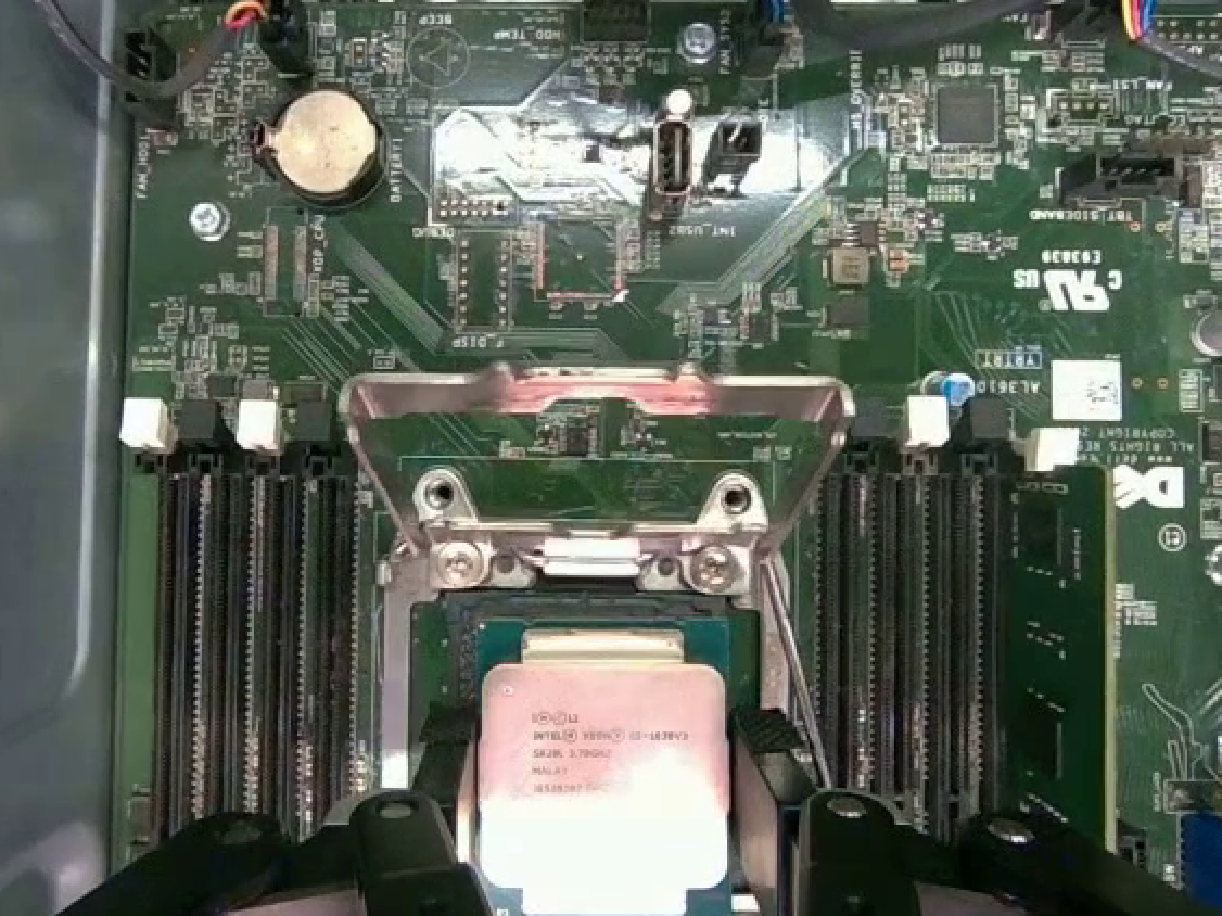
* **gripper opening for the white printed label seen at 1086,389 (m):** 0.013
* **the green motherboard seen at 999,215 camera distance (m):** 0.165
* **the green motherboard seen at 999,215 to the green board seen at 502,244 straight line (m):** 0.096
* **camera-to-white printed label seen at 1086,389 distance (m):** 0.163
